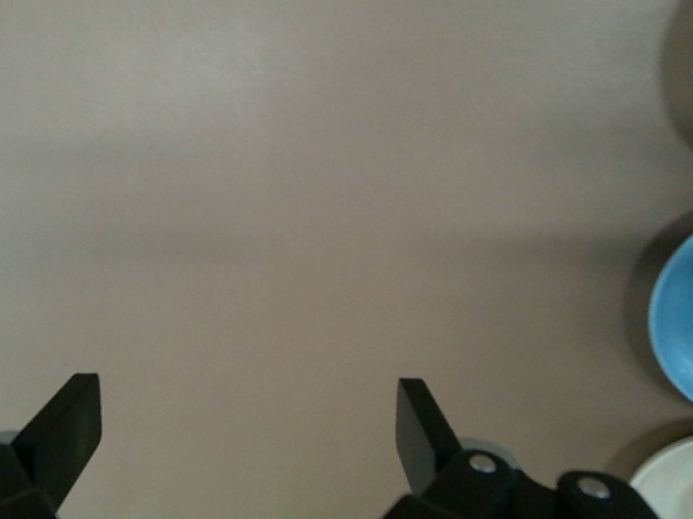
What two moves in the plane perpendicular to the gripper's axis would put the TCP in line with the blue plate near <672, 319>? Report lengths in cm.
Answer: You'd move 32.7 cm right and 4.5 cm down.
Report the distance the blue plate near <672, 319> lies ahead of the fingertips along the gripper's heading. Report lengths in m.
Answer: Roughly 0.237 m.
